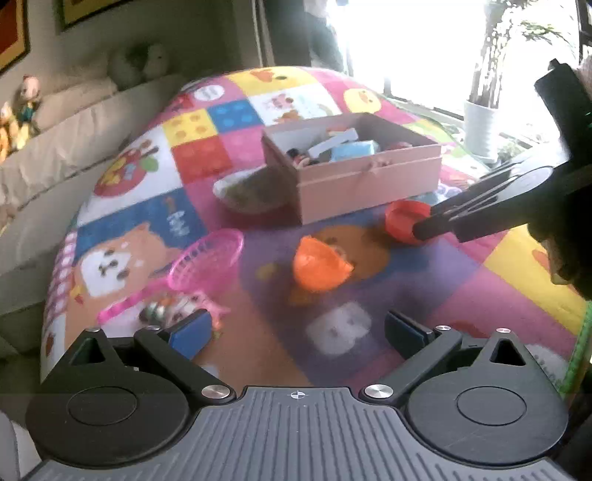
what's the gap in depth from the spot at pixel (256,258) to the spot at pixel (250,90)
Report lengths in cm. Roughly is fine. Approximately 29 cm.
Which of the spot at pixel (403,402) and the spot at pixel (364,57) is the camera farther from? The spot at pixel (364,57) is farther.
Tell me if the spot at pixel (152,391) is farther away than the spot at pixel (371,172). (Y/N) N
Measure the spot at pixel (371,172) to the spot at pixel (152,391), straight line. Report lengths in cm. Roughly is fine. About 29 cm apart.
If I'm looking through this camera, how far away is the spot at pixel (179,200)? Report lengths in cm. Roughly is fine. I'd say 39 cm.
